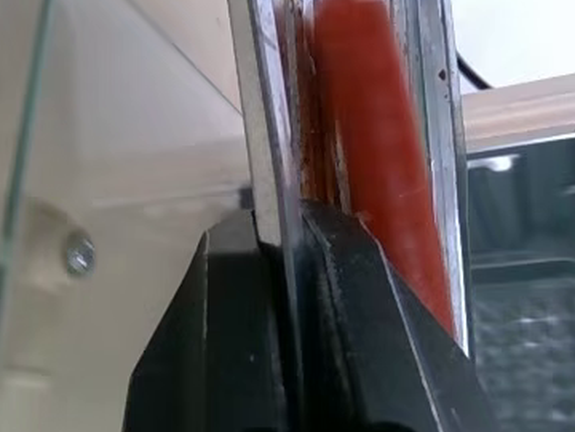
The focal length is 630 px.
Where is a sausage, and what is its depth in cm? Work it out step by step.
Location: (374, 124)
Opposite edges: (344, 170), (423, 152)
Apparent size = √((423 − 344)² + (170 − 152)²) = 81 px
True size ≈ 1.5 cm
Depth = focal length × true size / apparent size = 630 × 1.5 / 81 = 11.7 cm
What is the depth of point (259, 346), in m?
0.062
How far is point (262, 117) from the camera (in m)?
0.074
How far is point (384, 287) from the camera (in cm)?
6.7
